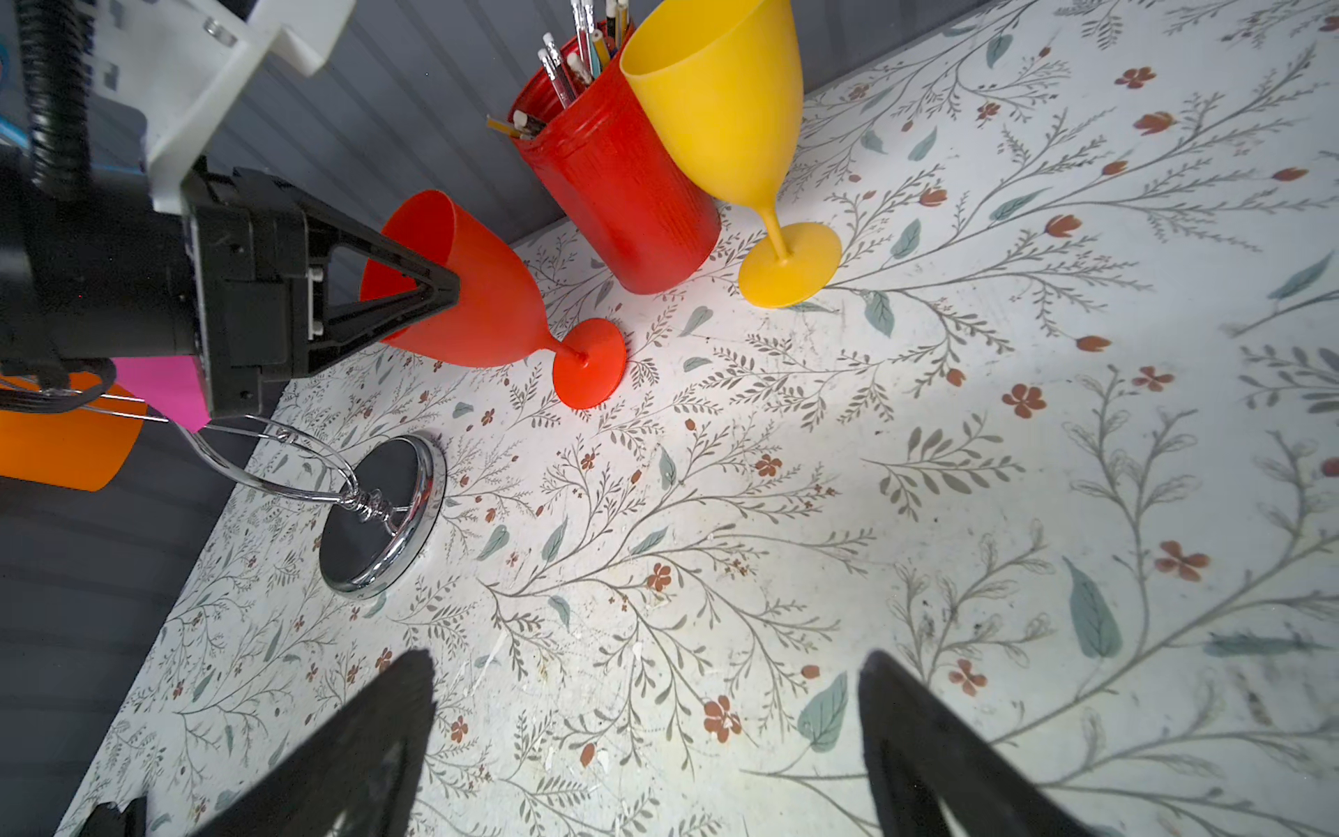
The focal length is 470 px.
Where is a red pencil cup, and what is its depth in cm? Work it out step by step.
Position in the image: (623, 195)
Endpoints: (571, 107), (683, 280)
Size in pixels = √((683 − 571)² + (280 − 107)²) = 206 px
True size ≈ 14.8 cm
Depth = focal length × true size / size in pixels = 470 × 14.8 / 206 = 33.8 cm
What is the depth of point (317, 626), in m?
0.43
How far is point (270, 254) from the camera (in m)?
0.16
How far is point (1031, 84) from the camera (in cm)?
31.1
